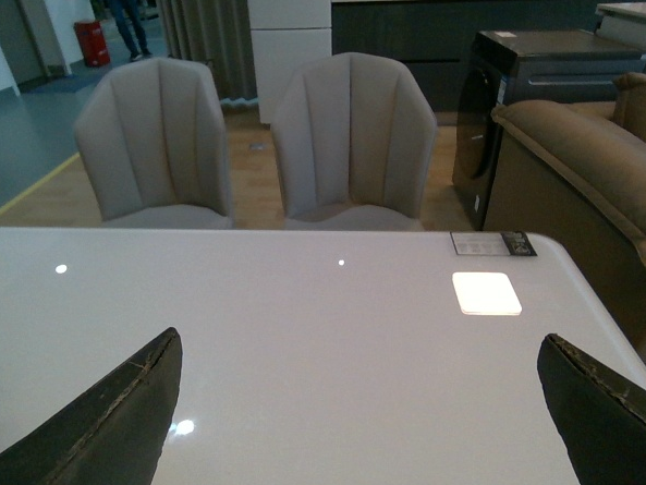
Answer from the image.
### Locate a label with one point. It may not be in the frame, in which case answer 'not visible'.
(491, 242)

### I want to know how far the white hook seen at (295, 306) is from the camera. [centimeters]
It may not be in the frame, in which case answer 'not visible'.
not visible

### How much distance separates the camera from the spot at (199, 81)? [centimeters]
I'd say 122.6 centimeters.

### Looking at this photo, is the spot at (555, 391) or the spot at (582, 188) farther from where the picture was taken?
That would be the spot at (582, 188).

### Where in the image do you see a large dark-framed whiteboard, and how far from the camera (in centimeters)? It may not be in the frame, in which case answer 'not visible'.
not visible

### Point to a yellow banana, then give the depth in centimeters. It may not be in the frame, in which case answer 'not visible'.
not visible

